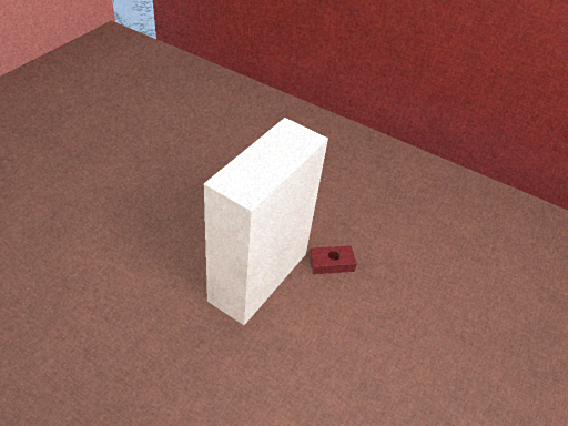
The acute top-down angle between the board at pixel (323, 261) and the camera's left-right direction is 9 degrees.
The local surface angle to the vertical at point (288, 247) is 0 degrees.
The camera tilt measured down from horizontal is 46 degrees.
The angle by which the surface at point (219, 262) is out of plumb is 0 degrees.
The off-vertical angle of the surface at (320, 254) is 90 degrees.
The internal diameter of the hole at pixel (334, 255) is 1.8 cm.
